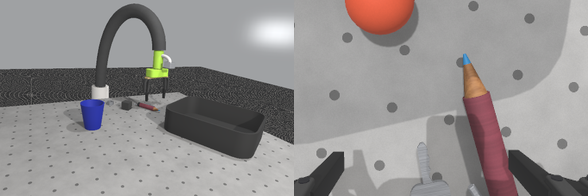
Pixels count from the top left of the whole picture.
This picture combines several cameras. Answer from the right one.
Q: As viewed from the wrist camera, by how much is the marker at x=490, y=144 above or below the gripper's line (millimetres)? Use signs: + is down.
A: -3
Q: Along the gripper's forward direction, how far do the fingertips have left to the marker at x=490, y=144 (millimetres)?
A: 17
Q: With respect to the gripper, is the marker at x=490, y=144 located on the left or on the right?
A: right
